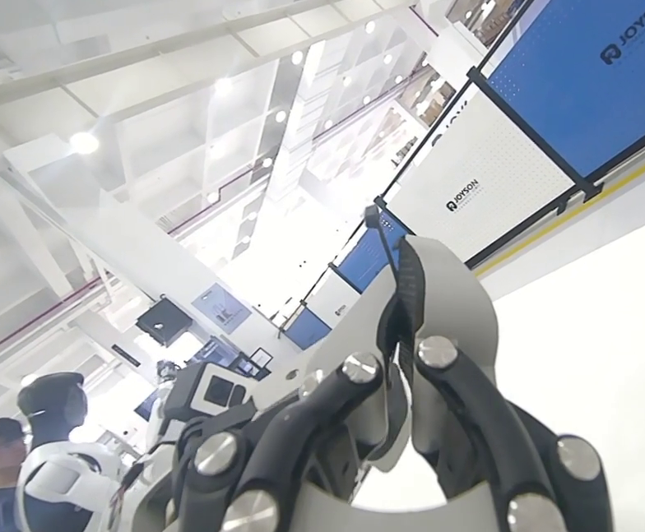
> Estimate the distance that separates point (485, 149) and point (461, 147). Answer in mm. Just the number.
175
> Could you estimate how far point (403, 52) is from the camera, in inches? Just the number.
324.4
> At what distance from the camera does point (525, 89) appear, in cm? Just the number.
198.2
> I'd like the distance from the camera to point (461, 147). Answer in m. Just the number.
2.444
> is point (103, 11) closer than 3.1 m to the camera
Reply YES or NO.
NO
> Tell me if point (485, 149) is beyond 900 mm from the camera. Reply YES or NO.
YES
